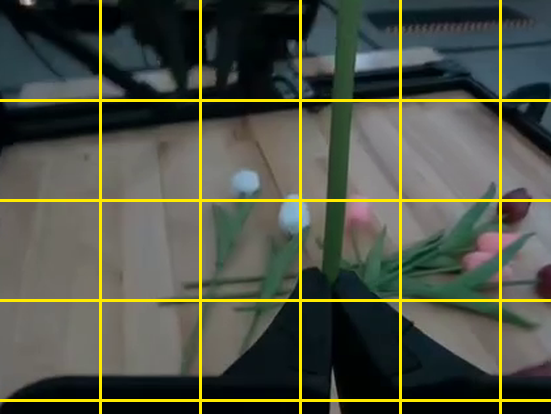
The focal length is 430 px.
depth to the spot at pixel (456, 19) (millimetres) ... 3447
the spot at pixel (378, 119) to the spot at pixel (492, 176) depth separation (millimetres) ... 102
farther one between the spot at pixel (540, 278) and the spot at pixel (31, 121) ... spot at pixel (31, 121)
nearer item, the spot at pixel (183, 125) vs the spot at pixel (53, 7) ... spot at pixel (53, 7)
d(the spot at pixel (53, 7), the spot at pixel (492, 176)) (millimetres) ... 508
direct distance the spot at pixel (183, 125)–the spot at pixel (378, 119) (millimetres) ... 291
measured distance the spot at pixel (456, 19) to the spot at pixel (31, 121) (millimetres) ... 3667
